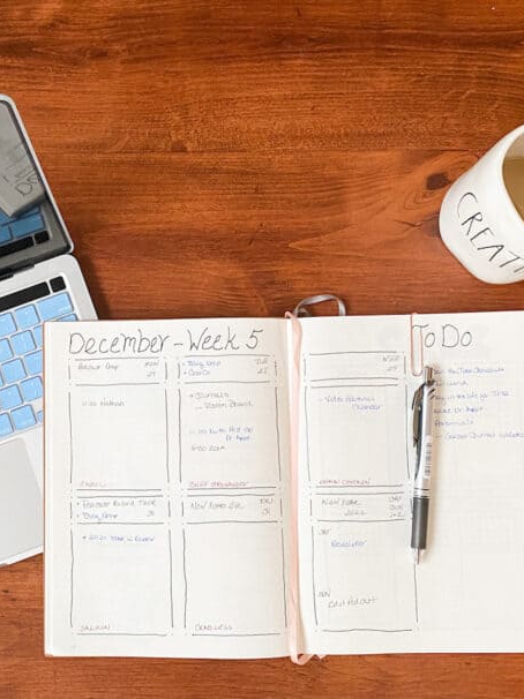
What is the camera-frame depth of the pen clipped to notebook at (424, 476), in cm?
59.7
